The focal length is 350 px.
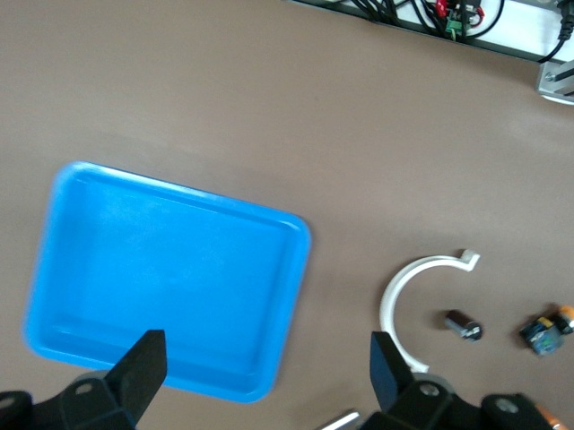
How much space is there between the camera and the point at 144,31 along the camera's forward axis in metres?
0.453

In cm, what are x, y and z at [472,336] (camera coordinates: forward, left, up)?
(45.8, -24.2, -15.6)

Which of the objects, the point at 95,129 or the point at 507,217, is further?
the point at 507,217

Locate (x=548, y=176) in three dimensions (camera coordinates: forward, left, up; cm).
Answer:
(49.2, -37.0, 6.0)

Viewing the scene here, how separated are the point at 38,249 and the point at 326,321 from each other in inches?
16.16

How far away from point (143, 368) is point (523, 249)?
539 millimetres

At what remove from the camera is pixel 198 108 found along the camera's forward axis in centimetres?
46.4

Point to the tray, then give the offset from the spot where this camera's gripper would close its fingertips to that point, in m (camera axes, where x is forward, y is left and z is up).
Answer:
(170,269), offset (0.314, 0.154, -0.007)

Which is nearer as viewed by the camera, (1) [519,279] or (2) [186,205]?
(2) [186,205]

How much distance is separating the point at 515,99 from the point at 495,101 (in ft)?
0.094

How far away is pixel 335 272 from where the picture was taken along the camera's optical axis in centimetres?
49.0

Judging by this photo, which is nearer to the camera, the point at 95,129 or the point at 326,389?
the point at 95,129

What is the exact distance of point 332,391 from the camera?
50.4 cm

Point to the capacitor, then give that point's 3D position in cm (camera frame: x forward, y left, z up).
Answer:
[464, 324], at (46.1, -23.3, -14.2)

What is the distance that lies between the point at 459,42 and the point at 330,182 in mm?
262

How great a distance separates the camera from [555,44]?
476mm

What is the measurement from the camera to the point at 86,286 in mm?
475

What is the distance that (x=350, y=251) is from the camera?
48.9 cm

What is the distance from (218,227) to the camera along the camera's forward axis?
476 mm
